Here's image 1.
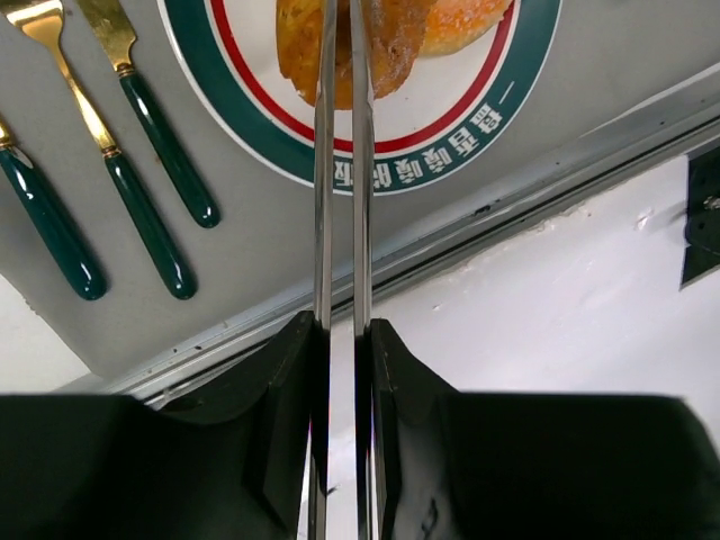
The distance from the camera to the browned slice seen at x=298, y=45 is 156 mm.
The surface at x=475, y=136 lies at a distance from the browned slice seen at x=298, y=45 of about 126 mm.
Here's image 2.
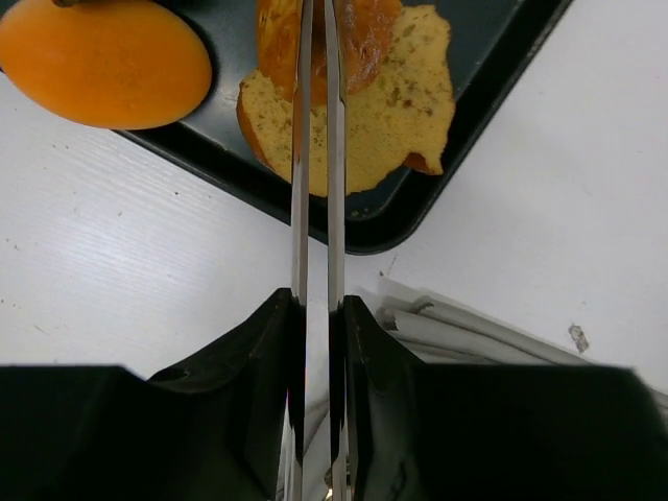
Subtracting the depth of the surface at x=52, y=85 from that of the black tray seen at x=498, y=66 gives 64 mm.
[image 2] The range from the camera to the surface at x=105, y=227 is 244 mm.
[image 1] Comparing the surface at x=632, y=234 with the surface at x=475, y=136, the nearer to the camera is the surface at x=475, y=136.
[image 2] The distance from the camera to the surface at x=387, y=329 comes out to 280 mm.
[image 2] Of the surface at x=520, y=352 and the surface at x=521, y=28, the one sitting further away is the surface at x=520, y=352.
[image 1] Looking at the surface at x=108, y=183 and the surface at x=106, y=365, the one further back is the surface at x=106, y=365.
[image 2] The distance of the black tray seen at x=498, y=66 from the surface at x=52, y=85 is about 219 mm.
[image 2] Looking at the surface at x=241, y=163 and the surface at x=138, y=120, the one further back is the surface at x=241, y=163.
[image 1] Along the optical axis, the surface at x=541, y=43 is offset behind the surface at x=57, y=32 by 49 mm.
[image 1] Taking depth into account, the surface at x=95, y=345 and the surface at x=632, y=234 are 379 mm apart.
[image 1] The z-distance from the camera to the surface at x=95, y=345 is 247 mm.
